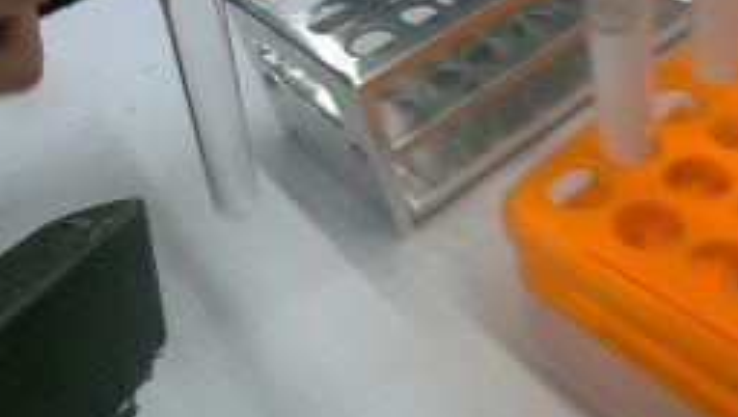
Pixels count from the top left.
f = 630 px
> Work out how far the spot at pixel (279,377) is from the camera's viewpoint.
21 cm
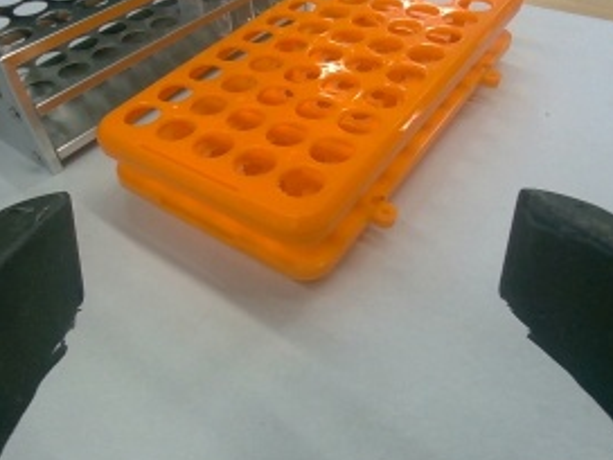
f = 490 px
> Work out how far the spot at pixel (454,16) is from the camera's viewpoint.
28 cm
